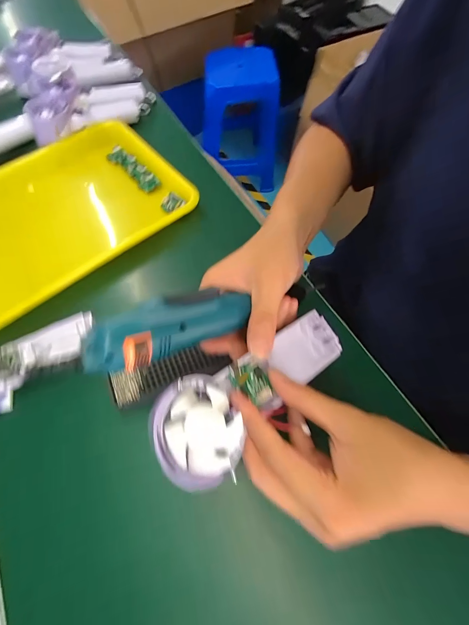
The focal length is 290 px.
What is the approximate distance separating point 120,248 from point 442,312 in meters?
0.352

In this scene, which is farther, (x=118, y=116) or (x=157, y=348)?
(x=118, y=116)

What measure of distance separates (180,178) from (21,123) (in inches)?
11.74

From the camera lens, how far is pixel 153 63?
105.6 centimetres

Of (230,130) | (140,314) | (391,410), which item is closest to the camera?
(140,314)

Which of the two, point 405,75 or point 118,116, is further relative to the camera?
point 118,116

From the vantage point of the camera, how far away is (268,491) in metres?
0.197

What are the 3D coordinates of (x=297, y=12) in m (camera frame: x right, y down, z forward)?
(0.226, -1.137, 1.057)

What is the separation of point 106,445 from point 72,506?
0.087 metres

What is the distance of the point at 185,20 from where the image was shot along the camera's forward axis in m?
1.251

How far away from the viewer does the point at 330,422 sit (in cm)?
20.3

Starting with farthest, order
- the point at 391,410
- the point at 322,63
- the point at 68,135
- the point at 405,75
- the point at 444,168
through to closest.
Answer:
1. the point at 322,63
2. the point at 68,135
3. the point at 391,410
4. the point at 444,168
5. the point at 405,75

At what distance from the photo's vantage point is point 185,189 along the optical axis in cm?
39.2

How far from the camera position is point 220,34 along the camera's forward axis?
113.5 centimetres

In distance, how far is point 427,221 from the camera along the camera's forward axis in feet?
0.930

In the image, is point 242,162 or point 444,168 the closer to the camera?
point 444,168

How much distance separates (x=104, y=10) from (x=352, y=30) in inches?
36.39

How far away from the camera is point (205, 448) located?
0.180m

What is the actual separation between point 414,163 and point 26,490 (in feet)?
1.930

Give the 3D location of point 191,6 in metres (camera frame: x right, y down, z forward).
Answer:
(-0.206, -1.399, 1.214)

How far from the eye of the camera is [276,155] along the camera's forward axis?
1.284 m

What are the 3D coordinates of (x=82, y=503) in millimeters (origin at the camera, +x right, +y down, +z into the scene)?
(-213, 262, 388)

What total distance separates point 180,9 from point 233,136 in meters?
0.554
